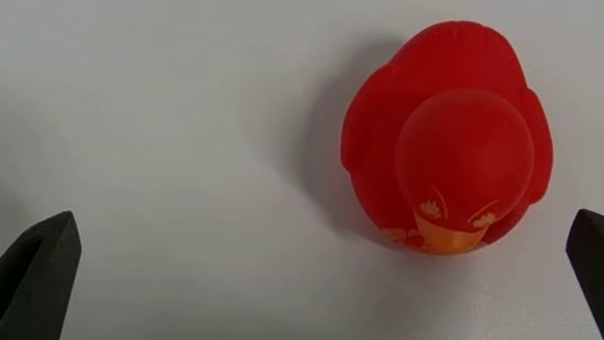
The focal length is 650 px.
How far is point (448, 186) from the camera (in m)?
0.121
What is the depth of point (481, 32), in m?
0.141
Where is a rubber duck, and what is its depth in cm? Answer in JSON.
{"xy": [446, 133], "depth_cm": 12.0}
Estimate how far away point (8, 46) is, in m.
0.167
